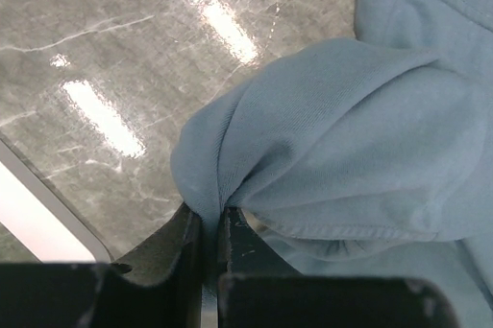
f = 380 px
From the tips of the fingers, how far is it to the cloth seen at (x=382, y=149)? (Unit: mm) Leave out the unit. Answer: 99
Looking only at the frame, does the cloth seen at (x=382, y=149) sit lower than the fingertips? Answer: no
